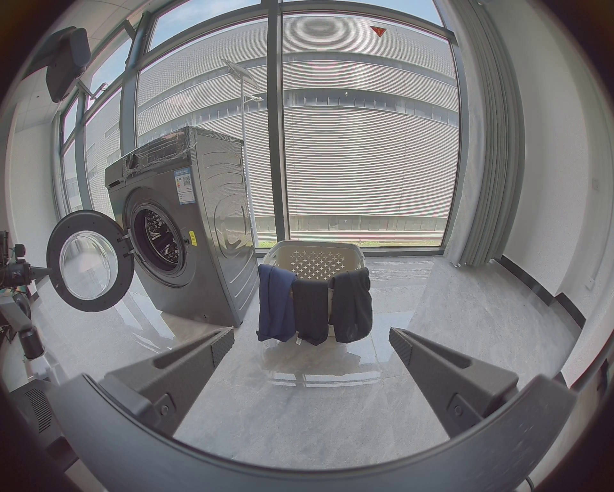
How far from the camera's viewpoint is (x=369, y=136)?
100.0cm

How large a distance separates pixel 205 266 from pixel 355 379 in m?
0.696

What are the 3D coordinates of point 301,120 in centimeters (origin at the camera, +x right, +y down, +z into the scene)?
(-4.2, -85.7, 97.4)

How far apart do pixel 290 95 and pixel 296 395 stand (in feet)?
5.287

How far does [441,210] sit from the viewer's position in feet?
3.956

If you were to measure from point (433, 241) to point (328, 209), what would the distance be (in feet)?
3.468

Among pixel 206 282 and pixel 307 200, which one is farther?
pixel 307 200

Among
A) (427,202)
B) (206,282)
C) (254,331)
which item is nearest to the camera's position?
(206,282)

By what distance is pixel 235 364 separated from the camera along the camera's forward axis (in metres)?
0.555

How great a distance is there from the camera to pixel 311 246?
767mm

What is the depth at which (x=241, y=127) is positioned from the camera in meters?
0.971

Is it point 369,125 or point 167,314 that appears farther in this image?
point 369,125

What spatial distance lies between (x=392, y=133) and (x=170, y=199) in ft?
4.468

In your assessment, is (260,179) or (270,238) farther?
(270,238)

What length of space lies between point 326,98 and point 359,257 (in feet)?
3.525

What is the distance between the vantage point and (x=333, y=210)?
1256 mm

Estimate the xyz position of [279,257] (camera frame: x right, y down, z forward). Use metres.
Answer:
(-0.130, 0.056, 0.760)

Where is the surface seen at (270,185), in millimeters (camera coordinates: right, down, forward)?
(-270, -434, 1142)

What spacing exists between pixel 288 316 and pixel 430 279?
1016mm

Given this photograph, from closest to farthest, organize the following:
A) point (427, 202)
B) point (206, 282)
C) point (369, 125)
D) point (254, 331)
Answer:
point (206, 282) < point (254, 331) < point (369, 125) < point (427, 202)

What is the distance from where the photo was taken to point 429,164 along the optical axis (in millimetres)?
1047

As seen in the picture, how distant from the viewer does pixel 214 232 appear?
54.3 cm

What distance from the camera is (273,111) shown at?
83.5 centimetres
